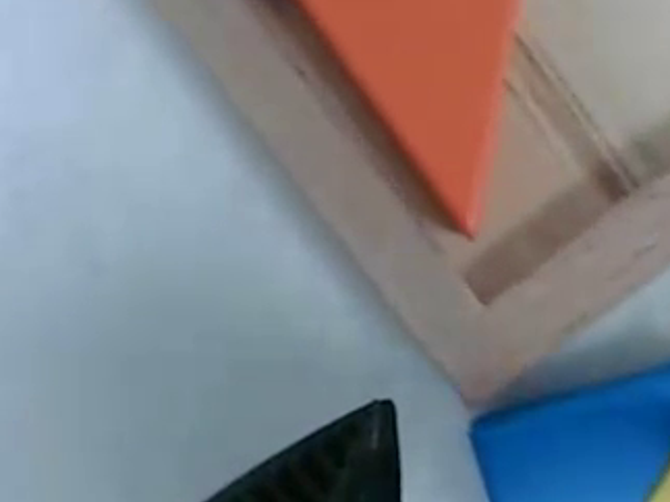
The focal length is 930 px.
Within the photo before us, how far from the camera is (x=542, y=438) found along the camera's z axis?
117mm

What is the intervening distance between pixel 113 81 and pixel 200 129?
13 millimetres

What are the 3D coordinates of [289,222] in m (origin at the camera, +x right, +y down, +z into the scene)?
(-0.006, -0.004, 0.128)

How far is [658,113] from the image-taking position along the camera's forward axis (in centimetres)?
11.7

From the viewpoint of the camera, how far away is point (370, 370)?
0.417 ft

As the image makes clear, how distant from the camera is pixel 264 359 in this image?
0.425 ft

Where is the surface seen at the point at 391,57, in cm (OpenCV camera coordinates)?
(0.7, -2.4, 11.8)

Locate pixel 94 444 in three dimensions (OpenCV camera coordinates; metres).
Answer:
(-0.033, 0.027, 0.134)

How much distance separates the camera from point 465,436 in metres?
0.13

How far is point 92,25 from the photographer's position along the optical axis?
0.13 meters

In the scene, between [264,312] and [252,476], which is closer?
[252,476]

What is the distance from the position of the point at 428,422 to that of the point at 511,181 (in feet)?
0.11

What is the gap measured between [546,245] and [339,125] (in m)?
0.03

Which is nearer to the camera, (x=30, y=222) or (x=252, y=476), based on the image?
(x=252, y=476)

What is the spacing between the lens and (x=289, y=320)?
129mm

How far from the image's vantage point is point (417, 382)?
0.13 meters

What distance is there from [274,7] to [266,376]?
4.9 cm

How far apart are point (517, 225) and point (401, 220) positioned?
15mm

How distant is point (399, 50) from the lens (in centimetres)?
11.7

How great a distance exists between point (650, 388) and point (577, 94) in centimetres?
3.9
